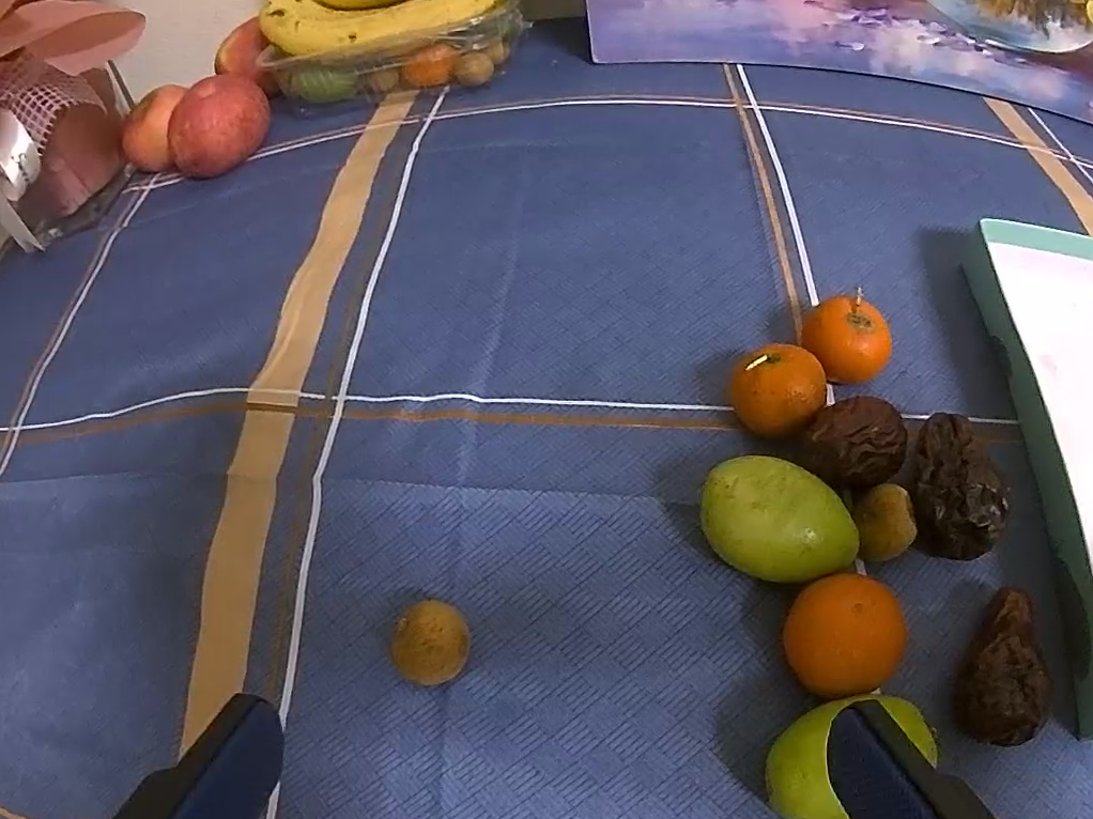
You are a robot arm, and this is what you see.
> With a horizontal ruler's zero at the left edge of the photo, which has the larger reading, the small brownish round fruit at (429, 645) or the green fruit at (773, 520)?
the green fruit
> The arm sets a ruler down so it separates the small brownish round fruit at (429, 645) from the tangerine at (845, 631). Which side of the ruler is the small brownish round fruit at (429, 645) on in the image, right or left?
left
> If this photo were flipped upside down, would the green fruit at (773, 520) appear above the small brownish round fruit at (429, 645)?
no
